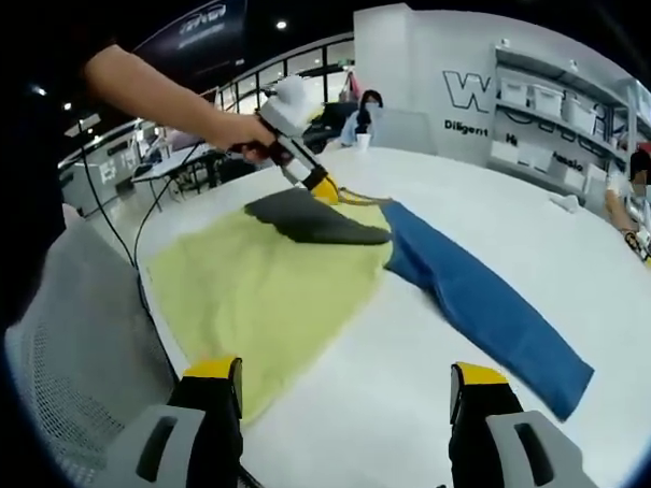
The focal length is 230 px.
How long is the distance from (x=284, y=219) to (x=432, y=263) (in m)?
0.250

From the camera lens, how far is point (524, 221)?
365 millimetres

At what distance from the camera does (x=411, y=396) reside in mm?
135

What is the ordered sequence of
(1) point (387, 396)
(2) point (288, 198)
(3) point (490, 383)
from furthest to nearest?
(2) point (288, 198) > (1) point (387, 396) > (3) point (490, 383)

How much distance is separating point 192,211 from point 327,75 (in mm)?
3929

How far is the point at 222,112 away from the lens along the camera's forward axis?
10.90 inches

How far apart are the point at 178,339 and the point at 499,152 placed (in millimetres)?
2280

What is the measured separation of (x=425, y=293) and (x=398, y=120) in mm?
1337

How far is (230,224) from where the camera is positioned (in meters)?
0.414

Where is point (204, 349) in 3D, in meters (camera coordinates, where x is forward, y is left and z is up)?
(0.181, 0.118, -0.099)

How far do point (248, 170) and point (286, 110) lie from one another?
2.614 metres

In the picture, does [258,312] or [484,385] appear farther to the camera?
[258,312]

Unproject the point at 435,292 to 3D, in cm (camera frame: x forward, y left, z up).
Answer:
(22.8, -12.1, -5.3)

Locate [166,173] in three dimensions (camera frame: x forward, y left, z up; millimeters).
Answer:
(563, 501, 228)

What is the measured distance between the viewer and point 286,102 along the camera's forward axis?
258mm

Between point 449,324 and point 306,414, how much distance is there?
0.155m

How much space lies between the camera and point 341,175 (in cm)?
64.2

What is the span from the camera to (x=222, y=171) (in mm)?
2705

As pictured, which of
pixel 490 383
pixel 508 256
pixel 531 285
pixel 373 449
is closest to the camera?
pixel 490 383

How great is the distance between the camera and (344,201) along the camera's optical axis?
17.90 inches

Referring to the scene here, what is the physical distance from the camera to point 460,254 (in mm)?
282

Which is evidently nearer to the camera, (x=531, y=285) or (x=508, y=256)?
(x=531, y=285)
